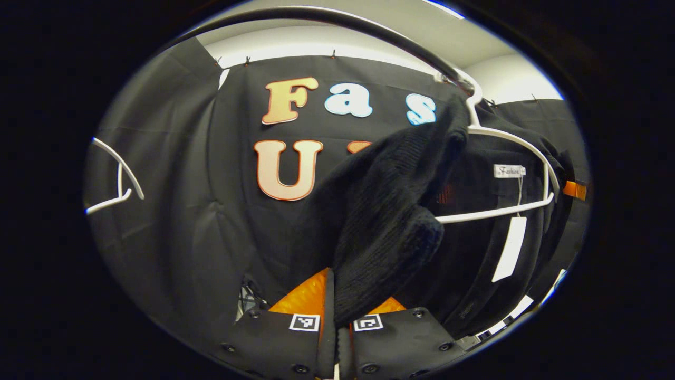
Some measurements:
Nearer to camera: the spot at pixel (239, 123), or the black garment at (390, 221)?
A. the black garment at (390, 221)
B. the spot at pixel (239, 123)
A.
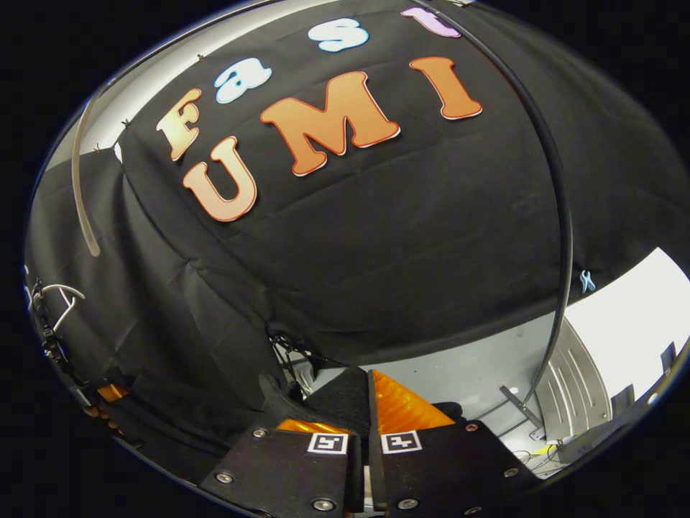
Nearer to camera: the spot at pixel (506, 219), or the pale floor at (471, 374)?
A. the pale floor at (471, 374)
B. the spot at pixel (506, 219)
B.
